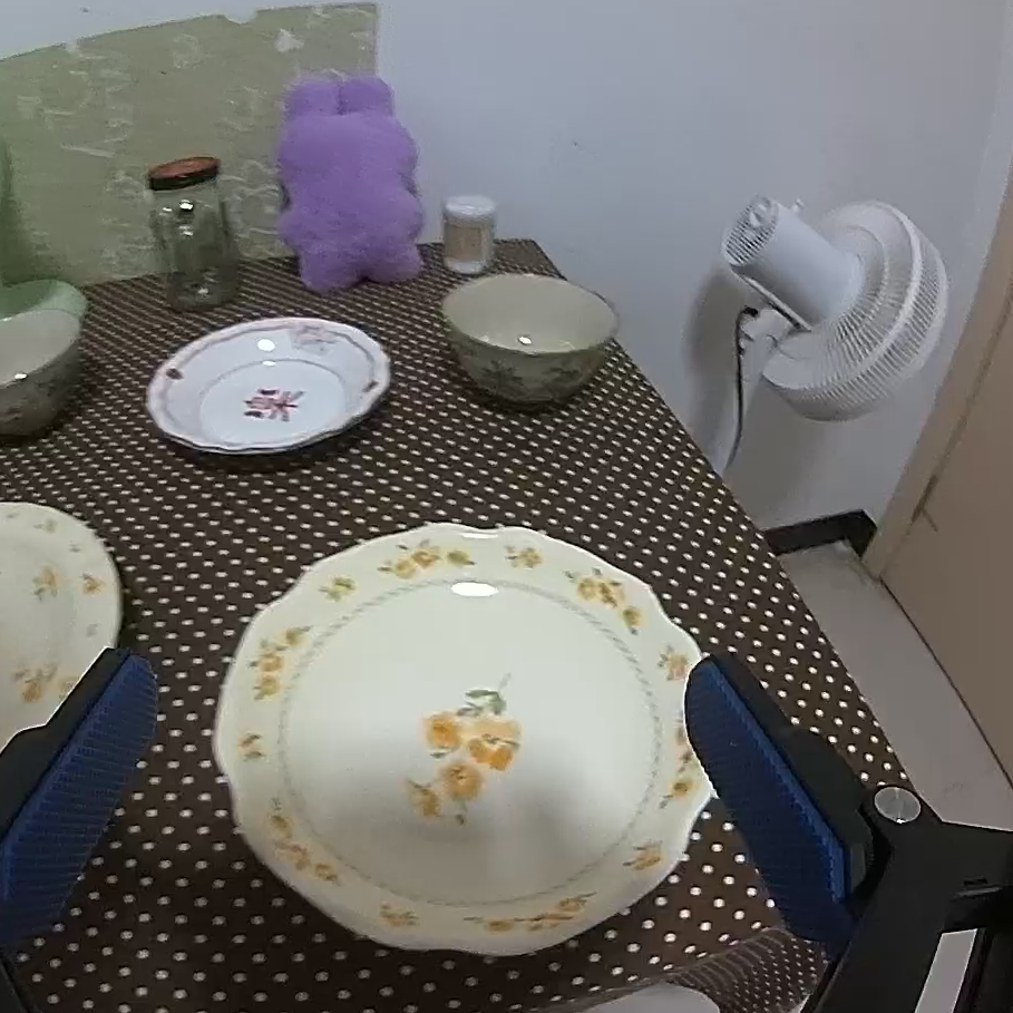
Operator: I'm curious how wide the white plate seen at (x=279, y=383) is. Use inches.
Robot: Approximately 6.8 inches
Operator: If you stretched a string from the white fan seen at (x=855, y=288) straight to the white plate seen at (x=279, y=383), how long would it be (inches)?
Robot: Approximately 25.3 inches
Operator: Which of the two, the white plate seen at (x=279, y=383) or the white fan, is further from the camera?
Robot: The white fan
